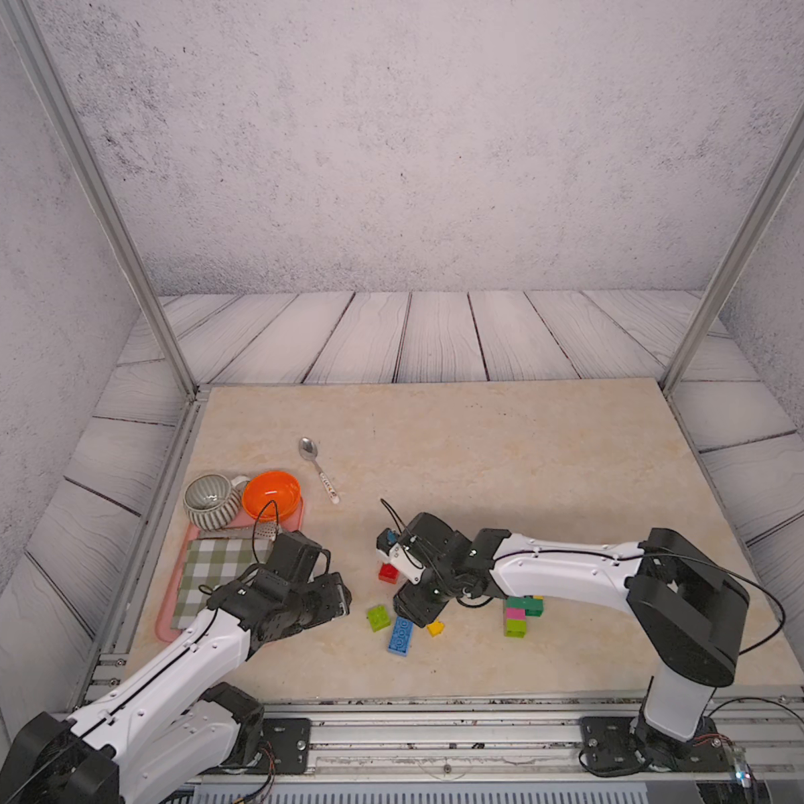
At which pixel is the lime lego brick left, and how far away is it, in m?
(379, 618), 0.859 m
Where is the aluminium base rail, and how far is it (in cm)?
(447, 732), 76.9 cm
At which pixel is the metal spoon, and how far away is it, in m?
(307, 446), 1.095 m
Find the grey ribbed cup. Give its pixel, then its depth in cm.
(212, 502), 101.8 cm
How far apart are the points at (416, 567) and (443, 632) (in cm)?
17.9
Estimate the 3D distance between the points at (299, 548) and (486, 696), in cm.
41.6
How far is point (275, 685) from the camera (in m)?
0.810
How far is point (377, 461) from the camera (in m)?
1.096
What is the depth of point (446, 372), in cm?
125.1
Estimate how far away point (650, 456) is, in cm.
110.1
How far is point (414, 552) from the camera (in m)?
0.706
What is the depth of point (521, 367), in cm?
124.4
